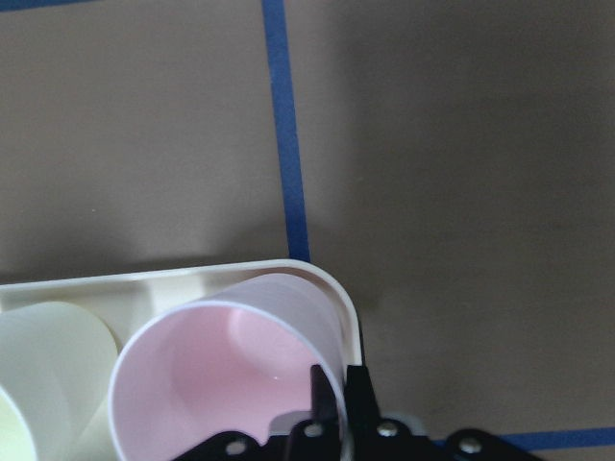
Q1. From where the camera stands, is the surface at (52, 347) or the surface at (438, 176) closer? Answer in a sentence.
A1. Looking at the surface at (52, 347) and the surface at (438, 176), what sits nearer the lens is the surface at (52, 347).

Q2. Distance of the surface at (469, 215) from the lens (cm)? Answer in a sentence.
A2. Along the camera's viewing axis, the surface at (469, 215) is 21.2 cm out.

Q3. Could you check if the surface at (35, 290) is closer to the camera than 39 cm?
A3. Yes

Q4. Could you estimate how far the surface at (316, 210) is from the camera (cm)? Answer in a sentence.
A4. From the lens, the surface at (316, 210) is about 21.4 cm away.

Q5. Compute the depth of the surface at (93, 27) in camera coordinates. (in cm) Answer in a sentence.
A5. The distance from the camera to the surface at (93, 27) is 20.5 cm.

